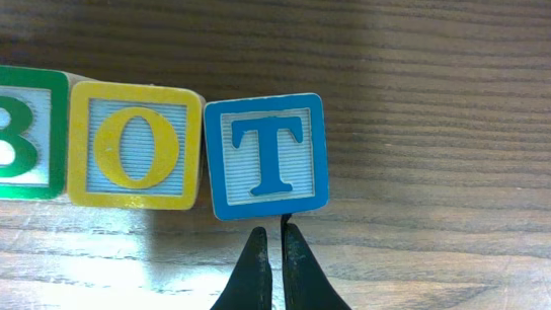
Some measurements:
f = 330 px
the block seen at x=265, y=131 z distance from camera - 8.2 cm
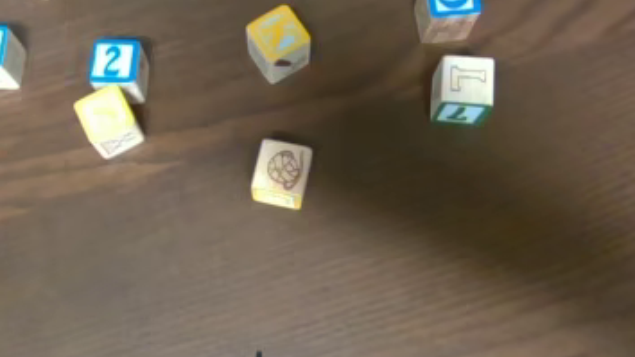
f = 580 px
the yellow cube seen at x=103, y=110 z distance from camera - 35.3 cm
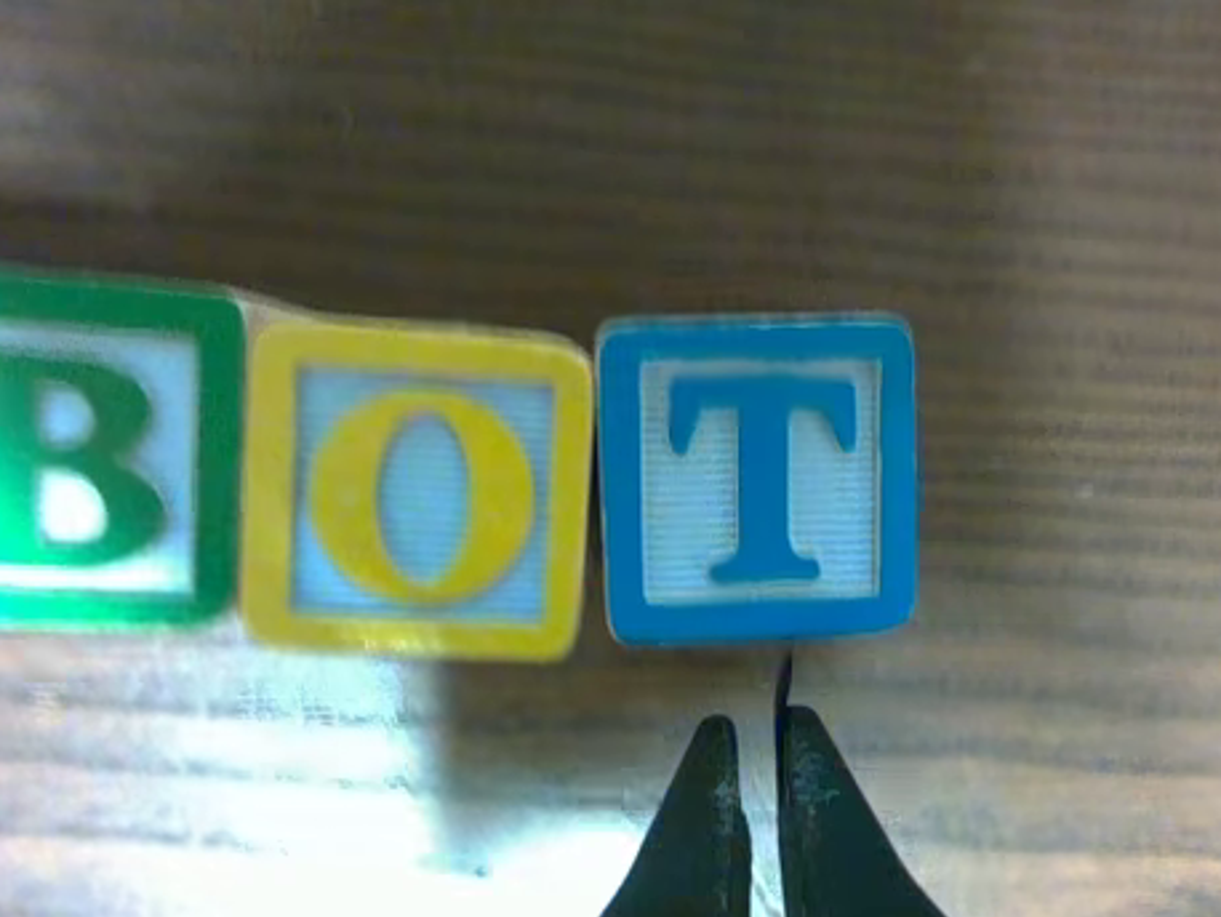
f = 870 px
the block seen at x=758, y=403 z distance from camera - 8.0 cm
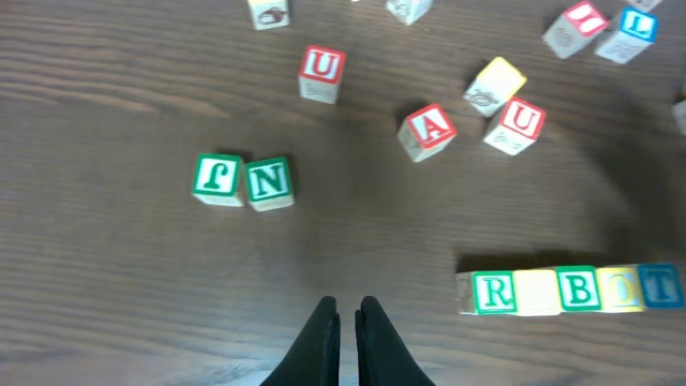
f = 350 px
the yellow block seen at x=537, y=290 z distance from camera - 23.3 cm
